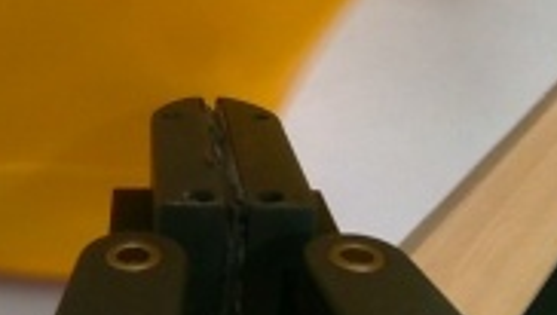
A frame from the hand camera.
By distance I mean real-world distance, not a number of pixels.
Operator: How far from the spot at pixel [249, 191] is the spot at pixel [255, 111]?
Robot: ~3.6 centimetres
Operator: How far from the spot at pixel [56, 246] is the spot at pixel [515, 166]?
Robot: ~16.3 centimetres
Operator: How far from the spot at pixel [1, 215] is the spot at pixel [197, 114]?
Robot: ~6.5 centimetres
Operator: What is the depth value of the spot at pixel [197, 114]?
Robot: 11.7 centimetres or so.
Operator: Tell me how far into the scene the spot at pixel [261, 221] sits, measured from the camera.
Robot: That's 8.5 centimetres.
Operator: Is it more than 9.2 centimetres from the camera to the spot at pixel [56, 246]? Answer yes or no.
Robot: Yes.
